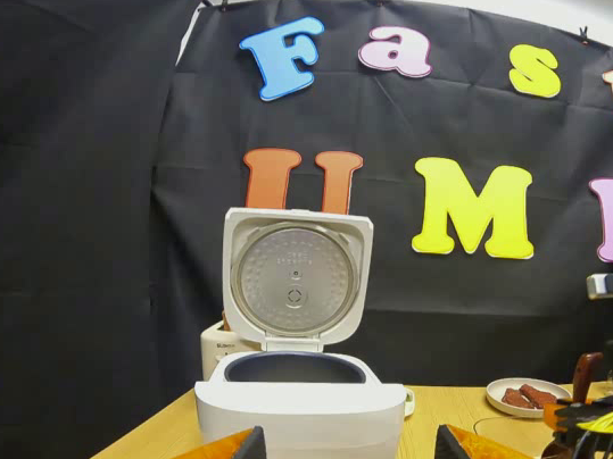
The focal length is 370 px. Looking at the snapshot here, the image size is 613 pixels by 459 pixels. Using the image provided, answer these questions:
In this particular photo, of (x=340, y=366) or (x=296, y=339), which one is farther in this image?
(x=296, y=339)

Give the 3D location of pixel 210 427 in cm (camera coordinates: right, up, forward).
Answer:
(-9.3, -19.3, 27.0)

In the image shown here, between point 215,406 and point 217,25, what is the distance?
3.957ft

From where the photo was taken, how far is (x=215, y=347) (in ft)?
1.831

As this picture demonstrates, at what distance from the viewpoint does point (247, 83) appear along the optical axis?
966 mm

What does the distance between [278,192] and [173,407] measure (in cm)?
60.4

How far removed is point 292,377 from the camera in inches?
19.87

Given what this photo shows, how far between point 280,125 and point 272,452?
0.860 meters

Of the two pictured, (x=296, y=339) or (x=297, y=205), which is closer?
(x=296, y=339)

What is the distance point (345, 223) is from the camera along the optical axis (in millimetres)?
521

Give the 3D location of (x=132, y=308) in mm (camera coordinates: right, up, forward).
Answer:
(-435, -201, 803)

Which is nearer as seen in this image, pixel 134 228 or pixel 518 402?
pixel 518 402

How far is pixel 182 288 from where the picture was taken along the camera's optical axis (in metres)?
0.887

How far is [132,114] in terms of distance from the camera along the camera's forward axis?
0.812m

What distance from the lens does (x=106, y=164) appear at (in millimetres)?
754

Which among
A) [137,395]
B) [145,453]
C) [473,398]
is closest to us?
[145,453]

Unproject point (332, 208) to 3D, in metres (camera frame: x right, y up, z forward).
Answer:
(0.063, 0.059, 0.886)

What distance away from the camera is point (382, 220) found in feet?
2.841

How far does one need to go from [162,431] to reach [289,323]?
0.284 m

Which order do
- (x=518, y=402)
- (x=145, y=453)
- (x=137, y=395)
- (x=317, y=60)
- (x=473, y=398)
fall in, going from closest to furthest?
(x=145, y=453)
(x=518, y=402)
(x=473, y=398)
(x=137, y=395)
(x=317, y=60)

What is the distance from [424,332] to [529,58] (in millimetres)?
987

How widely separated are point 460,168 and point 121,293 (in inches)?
35.62

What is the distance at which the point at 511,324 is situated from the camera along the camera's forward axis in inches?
30.27
